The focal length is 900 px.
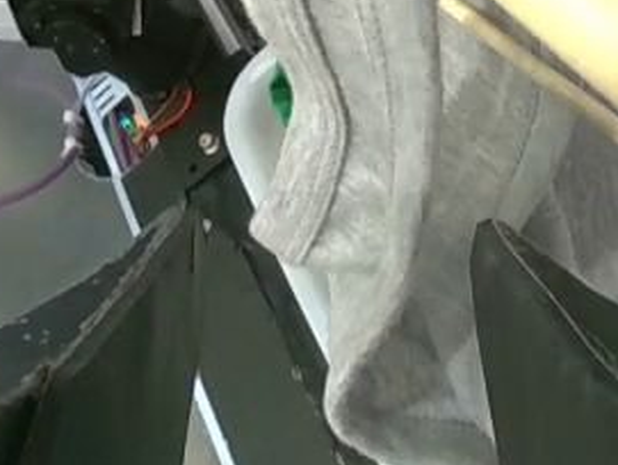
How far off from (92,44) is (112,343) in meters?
0.454

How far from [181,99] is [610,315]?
52.6 cm

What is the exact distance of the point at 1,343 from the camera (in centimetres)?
9.6

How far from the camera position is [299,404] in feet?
1.620

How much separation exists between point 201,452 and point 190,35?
0.261 meters

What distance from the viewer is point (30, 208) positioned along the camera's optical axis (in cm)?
66.7

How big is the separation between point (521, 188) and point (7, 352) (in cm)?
12.6

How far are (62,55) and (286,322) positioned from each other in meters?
0.208

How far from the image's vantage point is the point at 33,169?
0.678m

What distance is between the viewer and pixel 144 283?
0.369 ft

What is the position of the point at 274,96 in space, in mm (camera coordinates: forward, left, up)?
(391, 15, 60)

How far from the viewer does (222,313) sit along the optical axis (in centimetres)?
53.9

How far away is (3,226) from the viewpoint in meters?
0.677

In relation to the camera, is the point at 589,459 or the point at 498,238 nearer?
the point at 589,459

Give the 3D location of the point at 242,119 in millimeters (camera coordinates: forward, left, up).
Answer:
(436, 32, 56)

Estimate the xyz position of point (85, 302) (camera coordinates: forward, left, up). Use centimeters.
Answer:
(10.7, 2.6, -0.8)

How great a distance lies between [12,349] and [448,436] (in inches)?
6.40

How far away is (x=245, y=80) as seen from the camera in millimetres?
438

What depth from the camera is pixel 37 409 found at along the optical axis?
0.253 ft
